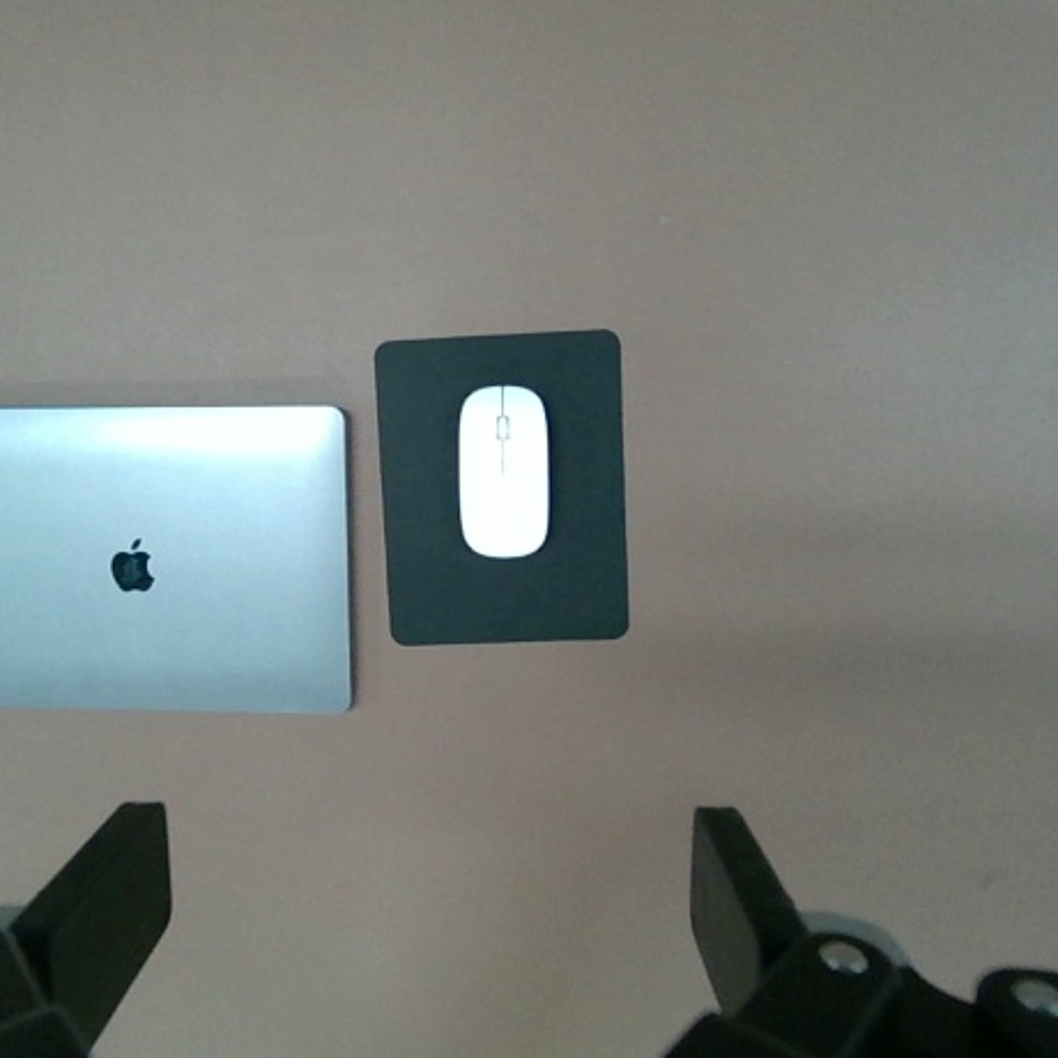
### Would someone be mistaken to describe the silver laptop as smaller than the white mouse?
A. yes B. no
A

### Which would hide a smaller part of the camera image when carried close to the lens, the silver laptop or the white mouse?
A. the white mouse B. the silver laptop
A

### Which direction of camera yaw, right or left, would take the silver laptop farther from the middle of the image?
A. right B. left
A

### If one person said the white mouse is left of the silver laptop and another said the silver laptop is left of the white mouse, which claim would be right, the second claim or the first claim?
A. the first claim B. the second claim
B

